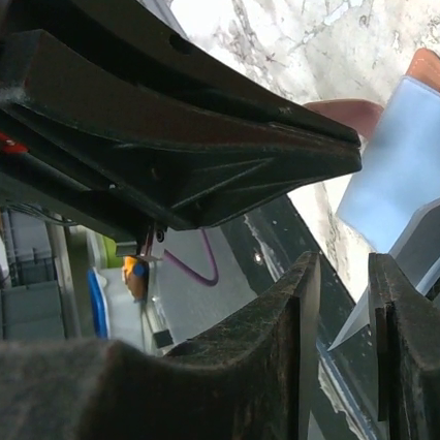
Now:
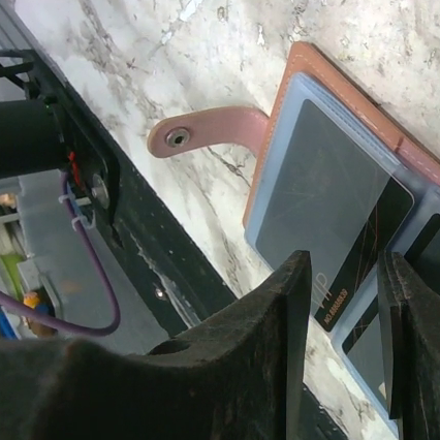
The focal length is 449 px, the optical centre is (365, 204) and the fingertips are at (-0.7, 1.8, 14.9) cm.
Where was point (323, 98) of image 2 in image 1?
[435, 94]
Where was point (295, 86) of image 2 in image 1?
[410, 83]
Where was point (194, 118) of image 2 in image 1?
[320, 106]
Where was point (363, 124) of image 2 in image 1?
out of view
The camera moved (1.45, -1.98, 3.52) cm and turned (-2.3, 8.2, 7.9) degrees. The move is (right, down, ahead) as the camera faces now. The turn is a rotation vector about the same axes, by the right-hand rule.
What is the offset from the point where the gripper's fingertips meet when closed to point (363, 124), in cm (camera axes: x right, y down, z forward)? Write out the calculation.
Same point in image 1: out of view, so can't triangulate
Estimated depth ≈ 14.7 cm
Right of the camera = (x - centre x) × depth / focal length = (363 - 365) × 14.7 / 449 = -0.1 cm
Down from the camera = (y - centre y) × depth / focal length = (124 - 204) × 14.7 / 449 = -2.6 cm
Offset = (right, down, depth) - fingertips = (-0.1, -2.6, 14.7) - (-0.7, 1.8, 14.9) = (0.6, -4.4, -0.2) cm
Between the fingers? no
